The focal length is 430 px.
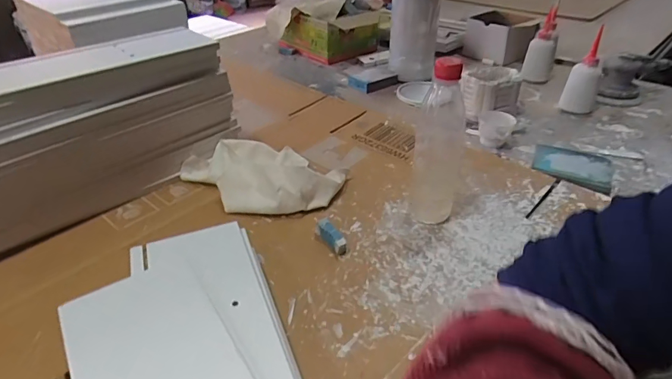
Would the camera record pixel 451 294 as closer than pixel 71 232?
Yes

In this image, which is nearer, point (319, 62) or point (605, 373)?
point (605, 373)

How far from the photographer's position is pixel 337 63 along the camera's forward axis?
1.17m

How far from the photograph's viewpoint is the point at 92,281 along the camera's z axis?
520mm

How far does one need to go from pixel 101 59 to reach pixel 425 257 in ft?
1.73

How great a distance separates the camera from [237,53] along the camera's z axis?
1.21 meters

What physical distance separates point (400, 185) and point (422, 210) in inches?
3.05

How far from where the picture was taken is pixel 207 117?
690 mm

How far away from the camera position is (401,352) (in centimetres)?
43.9

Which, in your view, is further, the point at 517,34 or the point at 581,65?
the point at 517,34

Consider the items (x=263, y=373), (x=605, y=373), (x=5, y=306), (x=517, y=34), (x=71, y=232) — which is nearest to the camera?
(x=605, y=373)

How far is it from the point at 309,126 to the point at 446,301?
48.1 centimetres

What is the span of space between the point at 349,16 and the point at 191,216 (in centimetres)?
74.6

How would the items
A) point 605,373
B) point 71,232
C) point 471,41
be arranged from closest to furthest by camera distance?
point 605,373 → point 71,232 → point 471,41

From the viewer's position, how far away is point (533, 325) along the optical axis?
228 millimetres

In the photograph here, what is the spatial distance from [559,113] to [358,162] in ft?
1.57

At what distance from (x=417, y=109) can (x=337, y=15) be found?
0.37 meters

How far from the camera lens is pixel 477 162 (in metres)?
0.72

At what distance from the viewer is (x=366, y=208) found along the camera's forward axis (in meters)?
0.64

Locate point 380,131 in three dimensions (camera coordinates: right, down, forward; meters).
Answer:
(0.085, -0.108, 0.817)

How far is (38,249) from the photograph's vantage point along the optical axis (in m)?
0.56

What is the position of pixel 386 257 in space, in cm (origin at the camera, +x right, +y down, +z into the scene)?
(6.4, 8.7, 55.2)

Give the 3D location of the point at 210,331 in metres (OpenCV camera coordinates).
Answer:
(-0.113, 0.128, 0.389)
